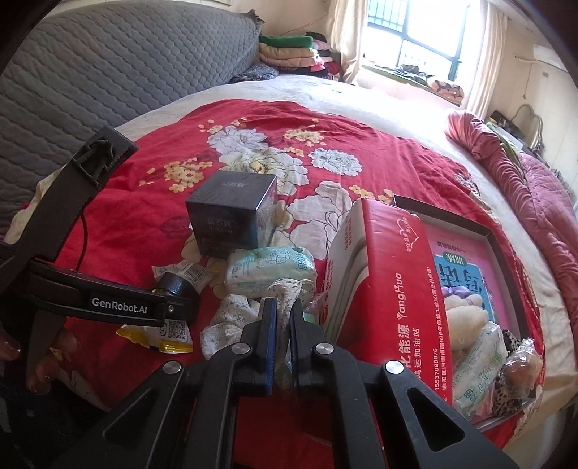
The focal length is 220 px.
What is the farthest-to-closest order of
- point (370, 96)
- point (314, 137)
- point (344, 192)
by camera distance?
point (370, 96), point (314, 137), point (344, 192)

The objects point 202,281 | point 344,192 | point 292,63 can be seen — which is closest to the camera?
point 202,281

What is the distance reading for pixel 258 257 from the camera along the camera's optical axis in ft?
0.648

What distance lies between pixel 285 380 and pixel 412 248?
0.123 metres

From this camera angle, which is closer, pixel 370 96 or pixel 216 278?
pixel 216 278

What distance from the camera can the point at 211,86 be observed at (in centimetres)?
92.0

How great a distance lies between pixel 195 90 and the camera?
820 millimetres

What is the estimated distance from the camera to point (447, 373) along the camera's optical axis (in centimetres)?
8.8

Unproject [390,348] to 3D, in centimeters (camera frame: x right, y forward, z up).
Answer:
(5.4, 9.6, -5.1)

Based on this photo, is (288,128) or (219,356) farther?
(288,128)

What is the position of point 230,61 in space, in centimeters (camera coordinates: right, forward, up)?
(-33.0, 97.2, 112.2)

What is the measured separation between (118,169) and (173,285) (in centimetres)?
32.2

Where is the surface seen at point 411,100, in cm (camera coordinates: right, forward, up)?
(154.8, 196.4, 179.9)

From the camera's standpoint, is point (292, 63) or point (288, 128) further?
point (292, 63)

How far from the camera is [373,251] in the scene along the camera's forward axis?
13.6 centimetres

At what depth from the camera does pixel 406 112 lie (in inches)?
36.85

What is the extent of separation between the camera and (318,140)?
459mm

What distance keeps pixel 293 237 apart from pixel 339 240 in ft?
0.235

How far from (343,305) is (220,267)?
14.1 cm

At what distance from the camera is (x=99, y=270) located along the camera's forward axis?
0.640 feet

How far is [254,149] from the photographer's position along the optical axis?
16.03 inches

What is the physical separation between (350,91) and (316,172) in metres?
1.160

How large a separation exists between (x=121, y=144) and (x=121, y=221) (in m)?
0.196
